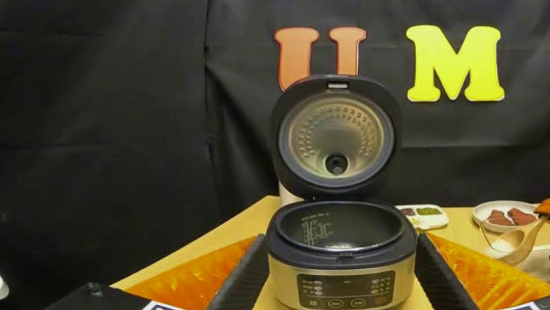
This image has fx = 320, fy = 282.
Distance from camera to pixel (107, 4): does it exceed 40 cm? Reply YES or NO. YES
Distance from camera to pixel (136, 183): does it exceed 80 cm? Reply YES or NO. YES
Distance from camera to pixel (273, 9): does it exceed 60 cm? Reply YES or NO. YES
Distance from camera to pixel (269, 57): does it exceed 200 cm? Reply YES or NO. NO
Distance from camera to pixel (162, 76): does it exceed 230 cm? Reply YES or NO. NO
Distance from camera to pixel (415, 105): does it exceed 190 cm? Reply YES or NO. NO
